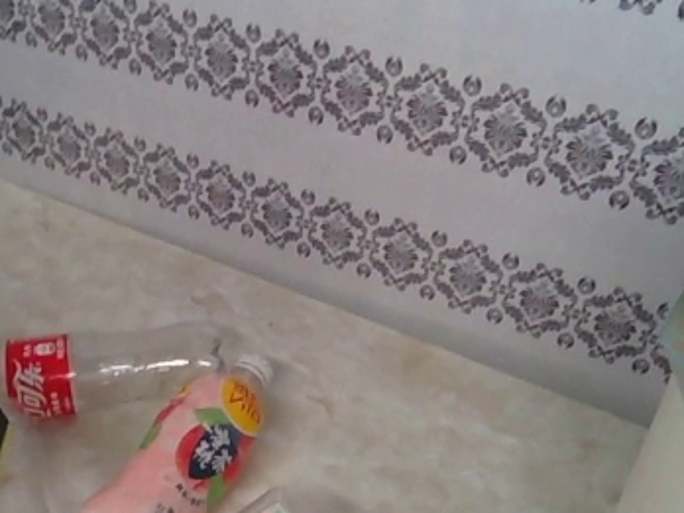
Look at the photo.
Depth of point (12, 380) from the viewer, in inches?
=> 21.0 inches
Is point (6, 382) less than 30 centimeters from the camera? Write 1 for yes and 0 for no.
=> 0
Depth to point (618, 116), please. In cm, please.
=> 54.3 centimeters
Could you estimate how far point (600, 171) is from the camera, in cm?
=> 56.7 centimeters
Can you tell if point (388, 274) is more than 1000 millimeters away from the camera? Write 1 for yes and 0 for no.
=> 0
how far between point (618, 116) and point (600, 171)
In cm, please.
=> 4.2 centimeters
